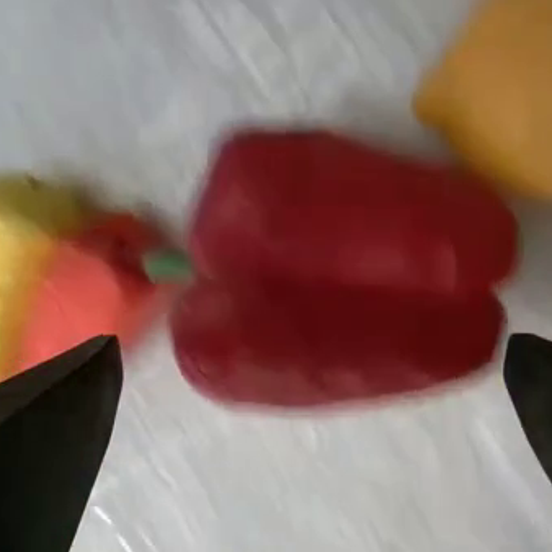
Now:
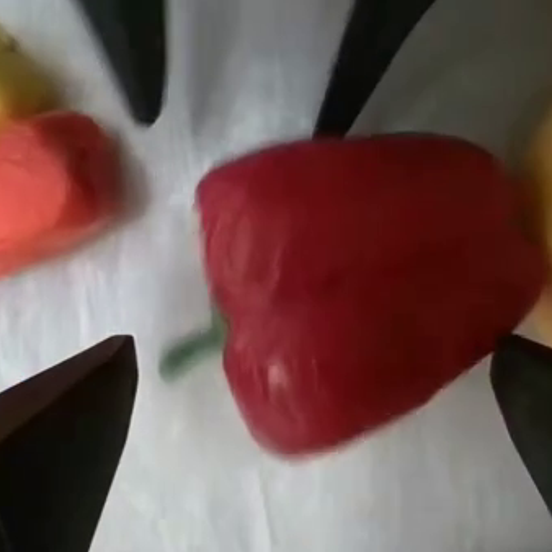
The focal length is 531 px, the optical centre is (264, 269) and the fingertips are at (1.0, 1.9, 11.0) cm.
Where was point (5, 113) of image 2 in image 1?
[55, 243]
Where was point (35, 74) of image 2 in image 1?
[62, 197]
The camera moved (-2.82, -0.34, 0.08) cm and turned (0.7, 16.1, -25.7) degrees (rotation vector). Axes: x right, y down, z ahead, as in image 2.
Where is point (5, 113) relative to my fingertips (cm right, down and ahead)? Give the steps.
Same point in image 1: (55, 243)
Lens distortion: small
Corrected for the turn = (55, 243) rotated by (-0.7, -16.1, 25.7) degrees = (-100, 107)
Disparity in x = -100 - 5 = -105 px
Pixels from centre = -100 - 264 = -364 px
Depth = (focal length · move right - pixels from centre · move ahead) / disparity = (531 · (-2.82) - (-364) · 0.08) / (-105) = (-1497.42 - (-29.12)) / (-105) = -1468.3 / (-105) = 14.0 cm
Right of the camera = (x - centre x) · depth / focal length = (5 - 264) · 14.0 / 531 = -6.8 cm
Down from the camera = (y - centre y) · depth / focal length = (113 - 269) · 14.0 / 531 = -4.1 cm
Offset = (right, down, depth) - fingertips = (-6.8, -4.1, 14.0) - (1.0, 1.9, 11.0) = (-7.8, -6.0, 3.0) cm
Would the fingertips close on that exact spot? no
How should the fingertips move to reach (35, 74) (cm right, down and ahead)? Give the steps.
Same point in image 1: (62, 197)
Lens distortion: small
Corrected for the turn = (62, 197) rotated by (-0.7, -16.1, 25.7) degrees = (-66, 64)
Disparity in x = -66 - 35 = -101 px
Pixels from centre = -66 - 264 = -330 px
Depth = (focal length · move right - pixels from centre · move ahead) / disparity = (531 · (-2.82) - (-330) · 0.08) / (-101) = (-1497.42 - (-26.4)) / (-101) = -1471.02 / (-101) = 14.6 cm
Right of the camera = (x - centre x) · depth / focal length = (35 - 264) · 14.6 / 531 = -6.3 cm
Down from the camera = (y - centre y) · depth / focal length = (74 - 269) · 14.6 / 531 = -5.4 cm
Offset = (right, down, depth) - fingertips = (-6.3, -5.4, 14.6) - (1.0, 1.9, 11.0) = (-7.3, -7.3, 3.6) cm
Would the fingertips close on that exact spot? no
